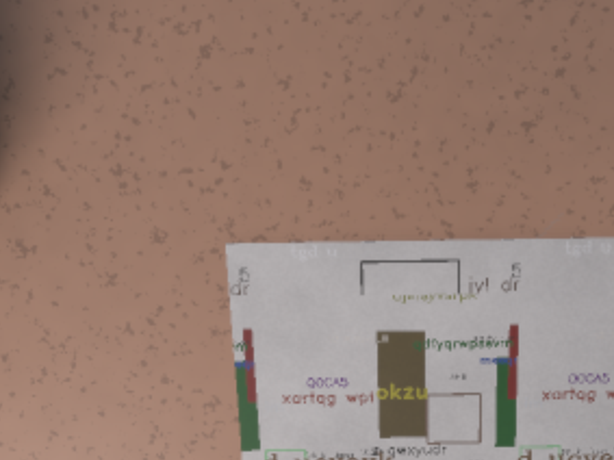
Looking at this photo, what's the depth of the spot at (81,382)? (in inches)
6.6 inches

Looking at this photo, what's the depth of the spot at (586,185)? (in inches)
5.8 inches

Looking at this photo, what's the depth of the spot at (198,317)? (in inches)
6.4 inches

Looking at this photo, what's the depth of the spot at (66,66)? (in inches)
6.1 inches

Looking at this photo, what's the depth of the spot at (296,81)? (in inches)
5.9 inches

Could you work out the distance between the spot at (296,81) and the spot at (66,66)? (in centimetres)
4.3 centimetres

